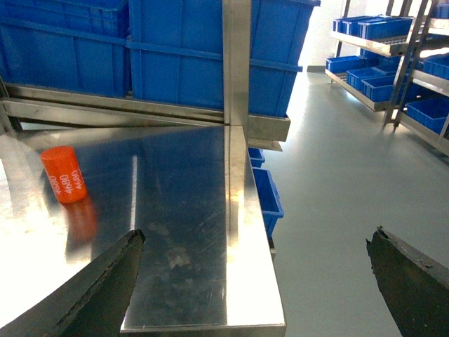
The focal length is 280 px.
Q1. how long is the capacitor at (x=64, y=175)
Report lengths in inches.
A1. 3.7in

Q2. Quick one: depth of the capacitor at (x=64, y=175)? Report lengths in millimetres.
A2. 437mm

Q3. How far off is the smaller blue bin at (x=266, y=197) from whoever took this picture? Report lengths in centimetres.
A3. 126.0cm

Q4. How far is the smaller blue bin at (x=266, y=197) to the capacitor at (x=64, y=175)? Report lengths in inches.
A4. 36.8in

